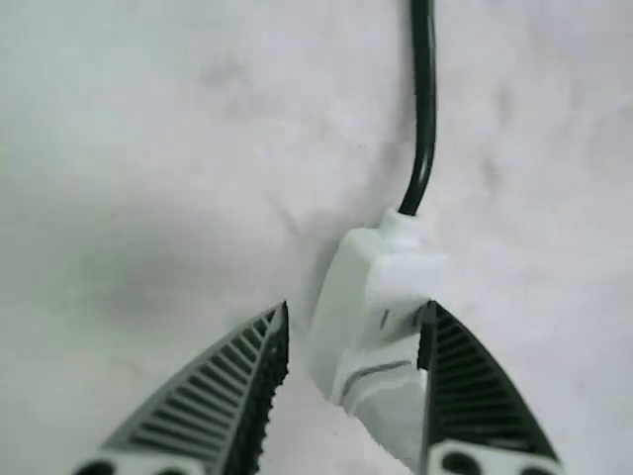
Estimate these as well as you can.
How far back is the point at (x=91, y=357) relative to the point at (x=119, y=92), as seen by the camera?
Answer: 4.3 cm.
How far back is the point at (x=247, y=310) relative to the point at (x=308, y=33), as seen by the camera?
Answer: 4.1 cm.
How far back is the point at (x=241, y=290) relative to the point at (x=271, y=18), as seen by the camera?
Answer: 3.9 cm.
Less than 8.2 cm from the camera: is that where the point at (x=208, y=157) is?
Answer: Nope.
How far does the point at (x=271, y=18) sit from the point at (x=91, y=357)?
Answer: 12.8 cm.
